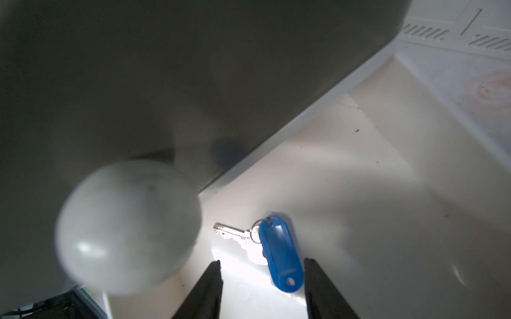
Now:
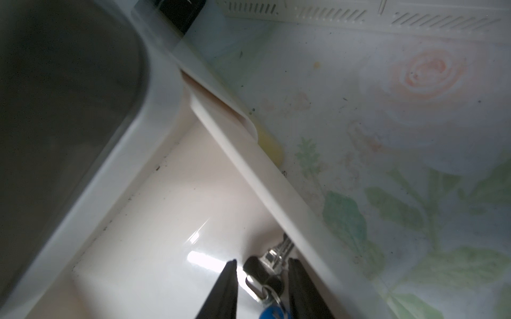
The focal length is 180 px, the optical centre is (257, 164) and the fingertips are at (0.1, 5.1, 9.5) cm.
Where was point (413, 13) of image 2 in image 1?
[493, 37]
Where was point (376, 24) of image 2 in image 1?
[453, 43]
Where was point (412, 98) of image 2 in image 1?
[483, 108]
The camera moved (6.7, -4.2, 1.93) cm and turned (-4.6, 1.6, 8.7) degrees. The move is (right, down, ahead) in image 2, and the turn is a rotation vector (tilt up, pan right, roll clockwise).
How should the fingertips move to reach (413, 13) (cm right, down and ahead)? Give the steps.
Same point in image 1: (493, 37)
Lens distortion: small
With the camera's turn undone = (493, 37) rotated by (4.6, -1.6, -8.7) degrees = (472, -17)
Disparity in x = 472 - 413 = 59 px
Pixels from centre = 472 - 257 = 215 px
Depth = (focal length * move right - pixels from centre * move ahead) / disparity = (180 * 6.7 - 215 * 1.93) / 59 = (1206 - 414.95) / 59 = 791.05 / 59 = 13.4 cm
Right of the camera ~ 11.6 cm
Down from the camera ~ -10.6 cm
From the fingertips = (right, down, depth) - fingertips = (11.6, -10.6, 13.4) - (0.1, 5.1, 9.5) = (11.5, -15.7, 3.9) cm
Between the fingers? no
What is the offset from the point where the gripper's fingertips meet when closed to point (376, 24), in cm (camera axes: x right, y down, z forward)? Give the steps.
Same point in image 1: (453, 43)
Lens distortion: small
With the camera's turn undone = (453, 43) rotated by (4.6, -1.6, -8.7) degrees = (433, -5)
Disparity in x = 433 - 376 = 57 px
Pixels from centre = 433 - 257 = 176 px
Depth = (focal length * move right - pixels from centre * move ahead) / disparity = (180 * 6.7 - 176 * 1.93) / 57 = (1206 - 339.68) / 57 = 866.32 / 57 = 15.2 cm
Right of the camera ~ 10.0 cm
Down from the camera ~ -11.1 cm
From the fingertips = (right, down, depth) - fingertips = (10.0, -11.1, 15.2) - (0.1, 5.1, 9.5) = (9.9, -16.2, 5.7) cm
Between the fingers? no
